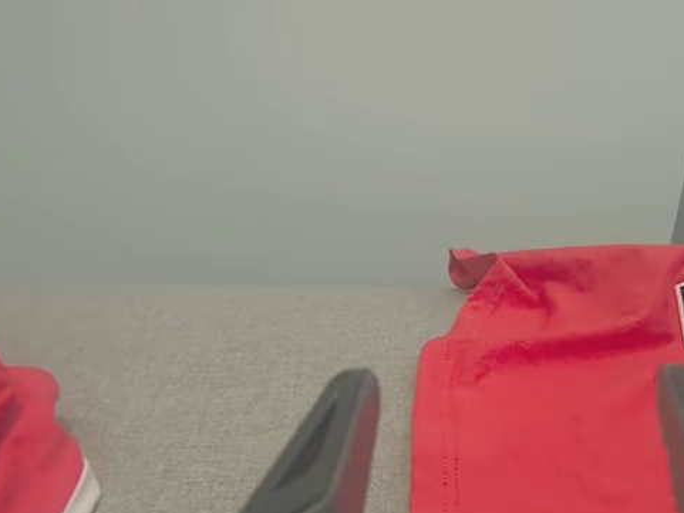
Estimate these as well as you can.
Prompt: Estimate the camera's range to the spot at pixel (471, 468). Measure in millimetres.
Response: 251 mm

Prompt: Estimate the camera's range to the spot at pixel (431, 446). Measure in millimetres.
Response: 264 mm

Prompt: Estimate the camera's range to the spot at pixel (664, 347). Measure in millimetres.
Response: 331 mm

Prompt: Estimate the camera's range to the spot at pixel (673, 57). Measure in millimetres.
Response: 618 mm

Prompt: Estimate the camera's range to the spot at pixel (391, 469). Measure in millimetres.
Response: 263 mm

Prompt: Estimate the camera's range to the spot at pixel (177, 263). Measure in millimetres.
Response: 734 mm

